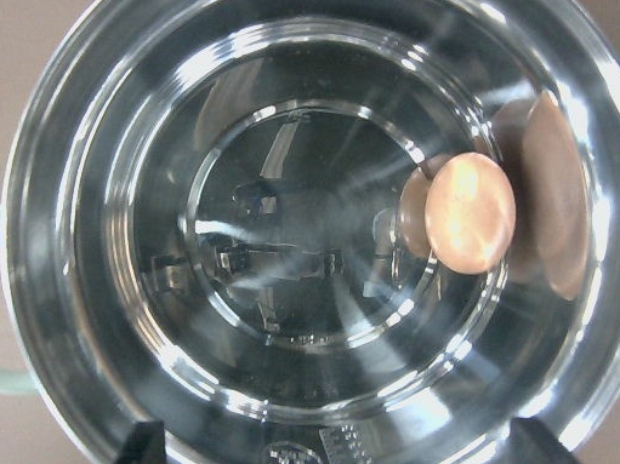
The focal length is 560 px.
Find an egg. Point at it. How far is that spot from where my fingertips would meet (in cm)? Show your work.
Where the fingertips would meet: at (333, 432), depth ~ 16.0 cm
Egg: at (471, 201), depth ~ 26.5 cm
Ahead = object depth - fingertip depth = 26.5 - 16.0 = 10.5 cm
Right of the fingertips ~ 7.3 cm
Down from the fingertips ~ -7.1 cm
Distance = sqrt(ahead**2 + right**2 + down**2) = sqrt(10.5**2 + 7.3**2 + (-7.1)**2) = 14.6 cm
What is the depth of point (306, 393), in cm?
28.7
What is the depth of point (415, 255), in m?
0.298
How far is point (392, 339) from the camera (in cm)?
29.6
